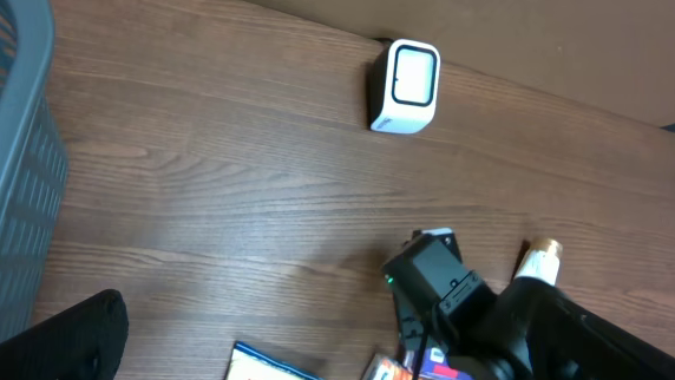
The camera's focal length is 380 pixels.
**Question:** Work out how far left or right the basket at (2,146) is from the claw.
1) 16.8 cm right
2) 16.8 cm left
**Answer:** 2

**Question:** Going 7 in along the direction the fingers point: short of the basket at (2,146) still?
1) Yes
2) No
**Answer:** 2

